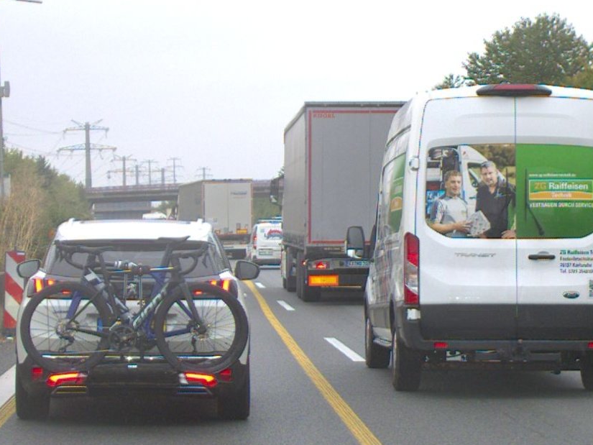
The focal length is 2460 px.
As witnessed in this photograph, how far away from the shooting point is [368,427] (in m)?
18.6

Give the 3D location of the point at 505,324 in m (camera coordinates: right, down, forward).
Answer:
(1.81, 0.88, 21.39)

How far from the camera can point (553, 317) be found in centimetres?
2129

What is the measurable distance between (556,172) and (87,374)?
18.3 feet

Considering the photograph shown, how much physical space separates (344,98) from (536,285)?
2679cm

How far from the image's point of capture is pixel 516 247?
70.1 feet

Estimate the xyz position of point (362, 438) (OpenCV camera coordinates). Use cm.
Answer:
(48, 155, 1775)

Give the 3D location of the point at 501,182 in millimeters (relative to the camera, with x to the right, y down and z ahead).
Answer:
(1767, -344, 21381)

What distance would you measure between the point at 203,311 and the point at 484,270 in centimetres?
396

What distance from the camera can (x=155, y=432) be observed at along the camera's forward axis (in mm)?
17810

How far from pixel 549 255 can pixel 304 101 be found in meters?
26.7

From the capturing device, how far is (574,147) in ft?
70.3

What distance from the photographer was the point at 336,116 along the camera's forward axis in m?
47.6

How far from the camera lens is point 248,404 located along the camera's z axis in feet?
59.9

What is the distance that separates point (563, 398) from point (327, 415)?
2.79m

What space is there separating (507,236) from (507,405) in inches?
57.2

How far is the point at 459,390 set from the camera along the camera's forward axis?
2294 cm

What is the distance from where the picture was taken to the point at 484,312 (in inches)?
839
